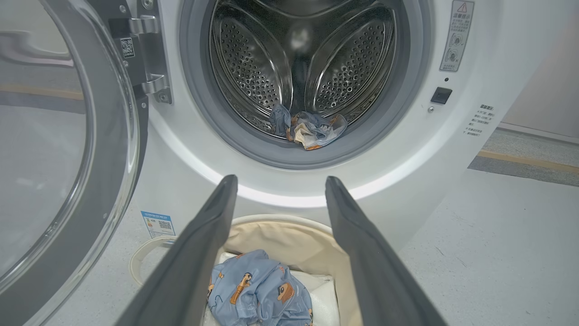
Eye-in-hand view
Prompt: Give the depth of the steel drum @ x=253, y=68 relative to the camera.
Response: ~61.1 cm.

Prompt: Give the depth of point x=501, y=205 relative to the camera.
Response: ~87.6 cm.

Prompt: Checking: how far is point x=460, y=305 from my camera right now?
Response: ~54.3 cm.

Prompt: Need to know the nearer one: point x=130, y=64 or point x=250, y=140.
Response: Point x=130, y=64.

